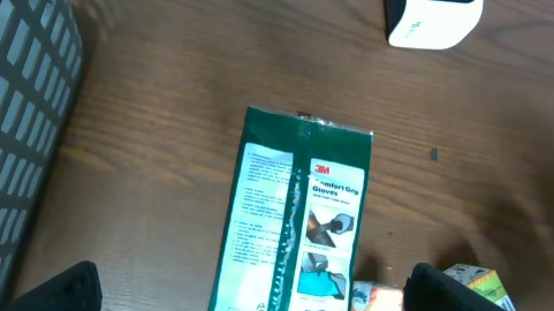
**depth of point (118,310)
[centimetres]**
It's roughly 33.4 centimetres from the lens.

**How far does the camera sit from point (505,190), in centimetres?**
About 44.7 centimetres from the camera.

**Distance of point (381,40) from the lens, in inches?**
Estimated at 17.7 inches.

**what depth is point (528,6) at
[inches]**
About 20.0 inches from the camera.

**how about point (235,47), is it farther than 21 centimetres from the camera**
yes

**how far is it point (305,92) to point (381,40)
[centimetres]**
I get 11.9 centimetres.

